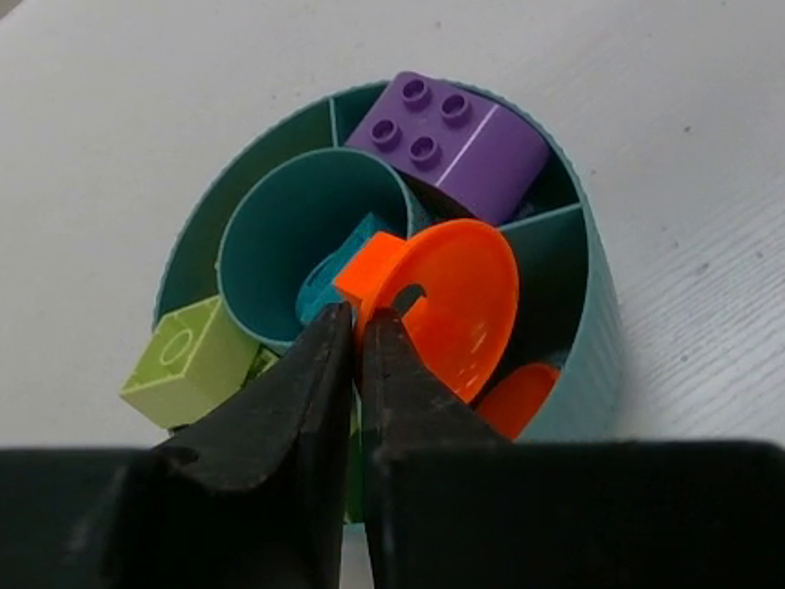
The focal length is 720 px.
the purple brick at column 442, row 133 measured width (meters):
0.03
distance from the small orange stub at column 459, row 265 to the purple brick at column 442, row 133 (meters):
0.07
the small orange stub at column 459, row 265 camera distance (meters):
0.15
